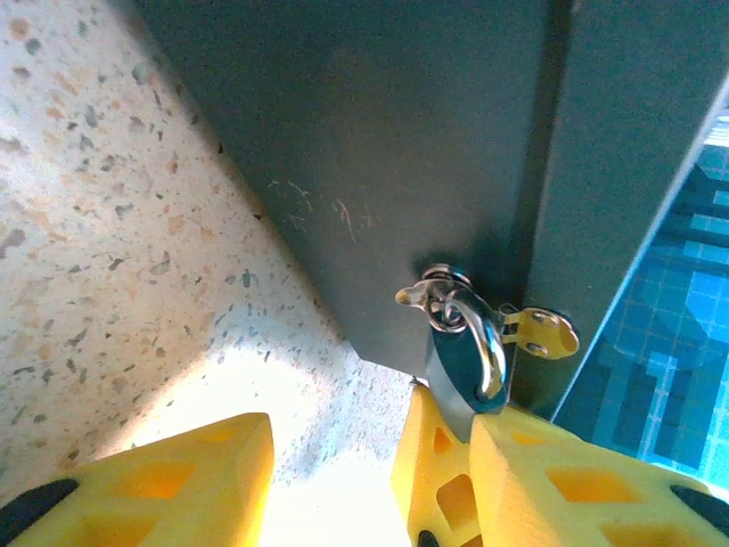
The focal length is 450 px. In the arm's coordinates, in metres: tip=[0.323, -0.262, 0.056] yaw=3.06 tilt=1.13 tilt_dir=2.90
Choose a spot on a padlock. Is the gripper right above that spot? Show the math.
Padlock: pixel (465, 370)
Spot straight below the gripper: (209, 366)
Error right in the image ≈ 0.016 m
Error up in the image ≈ 0.011 m
Image right, in the arm's axes = (cos(yaw), sin(yaw)) = (cos(3.06), sin(3.06)) = (-0.997, 0.082)
Image up, in the arm's axes = (-sin(yaw), cos(yaw)) = (-0.082, -0.997)
Move = error right · image right + error up · image up = 0.016 · (-0.997, 0.082) + 0.011 · (-0.082, -0.997) = (-0.017, -0.010) m
Target = tip + move = (0.323, -0.262) + (-0.017, -0.010) = (0.306, -0.272) m
Distance to move = √((-0.017)² + (-0.010)²) = 0.01972 m
Lined up (within 0.02 m)? 0.01972 < 0.02, so yes
